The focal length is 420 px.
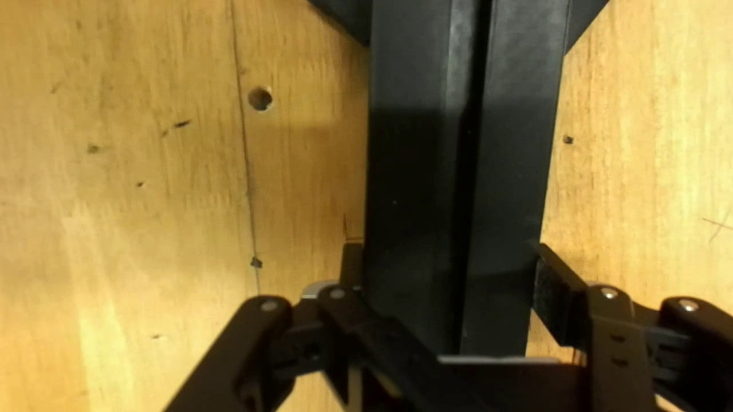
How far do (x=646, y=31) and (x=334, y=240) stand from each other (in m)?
0.162

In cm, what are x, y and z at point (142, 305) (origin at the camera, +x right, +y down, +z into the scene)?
(-9.7, 4.2, 18.1)

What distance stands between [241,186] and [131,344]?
0.276 feet

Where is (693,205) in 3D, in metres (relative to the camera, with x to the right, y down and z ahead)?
(0.148, -0.001, 0.192)

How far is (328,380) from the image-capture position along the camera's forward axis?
0.120m

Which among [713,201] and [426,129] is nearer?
[426,129]

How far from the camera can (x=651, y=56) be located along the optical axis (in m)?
0.183

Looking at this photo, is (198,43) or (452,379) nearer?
(452,379)

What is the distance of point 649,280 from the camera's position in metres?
0.194

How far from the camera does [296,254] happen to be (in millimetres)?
182

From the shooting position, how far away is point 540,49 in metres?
0.133

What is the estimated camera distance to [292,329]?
0.112m

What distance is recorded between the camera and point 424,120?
0.450ft

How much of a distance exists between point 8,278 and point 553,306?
8.48 inches

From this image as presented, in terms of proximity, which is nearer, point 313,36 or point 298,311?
point 298,311

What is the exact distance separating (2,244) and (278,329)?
0.482 feet

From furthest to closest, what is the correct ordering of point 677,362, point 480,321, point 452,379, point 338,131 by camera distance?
point 338,131
point 480,321
point 677,362
point 452,379

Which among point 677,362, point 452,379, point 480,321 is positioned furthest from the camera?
point 480,321

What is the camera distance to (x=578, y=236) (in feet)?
0.621

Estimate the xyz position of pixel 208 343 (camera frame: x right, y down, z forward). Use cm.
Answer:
(-7.0, 5.9, 18.4)

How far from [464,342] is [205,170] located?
0.408ft

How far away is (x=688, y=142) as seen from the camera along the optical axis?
7.42 inches

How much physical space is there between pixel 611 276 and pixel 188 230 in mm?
190
